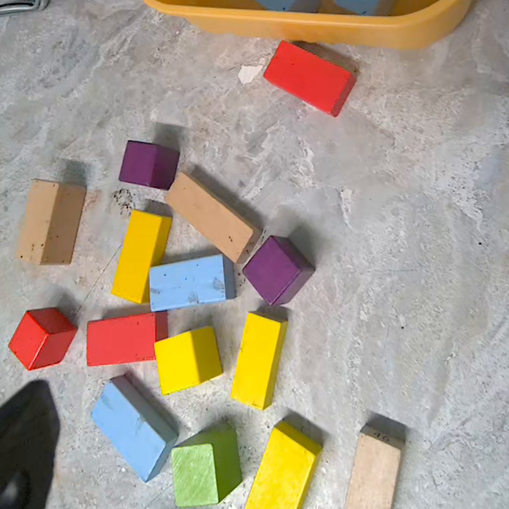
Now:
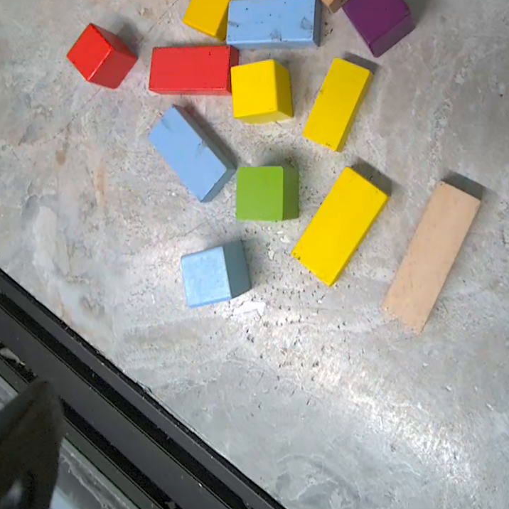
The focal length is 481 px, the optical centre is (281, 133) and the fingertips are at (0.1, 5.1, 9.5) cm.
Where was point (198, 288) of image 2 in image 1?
out of view
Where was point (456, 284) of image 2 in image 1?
out of view
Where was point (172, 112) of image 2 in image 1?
[110, 386]
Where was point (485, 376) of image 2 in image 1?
out of view
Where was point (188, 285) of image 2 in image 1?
out of view
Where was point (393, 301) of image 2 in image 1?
out of view
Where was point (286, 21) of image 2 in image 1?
[200, 284]
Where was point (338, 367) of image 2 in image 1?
out of view
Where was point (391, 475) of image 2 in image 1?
out of view
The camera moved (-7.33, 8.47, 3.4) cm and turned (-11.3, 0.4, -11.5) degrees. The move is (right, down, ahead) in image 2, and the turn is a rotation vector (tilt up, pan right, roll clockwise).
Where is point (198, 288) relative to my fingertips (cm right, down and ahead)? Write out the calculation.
Match in image 1: out of view, so can't triangulate
Depth by eye ≈ 29.1 cm
Right of the camera ≈ -5.1 cm
Down from the camera ≈ 8.8 cm
Offset = (right, down, depth) − fingertips = (-5.1, 8.8, 29.1) − (0.1, 5.1, 9.5) = (-5.2, 3.7, 19.6) cm
Would the fingertips close on that exact spot? no
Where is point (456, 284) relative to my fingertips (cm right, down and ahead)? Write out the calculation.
Match in image 1: out of view, so can't triangulate
Depth by eye ≈ 27.4 cm
Right of the camera ≈ 10.0 cm
Down from the camera ≈ 8.1 cm
Offset = (right, down, depth) − fingertips = (10.0, 8.1, 27.4) − (0.1, 5.1, 9.5) = (9.9, 3.0, 17.9) cm
Would the fingertips close on that exact spot? no
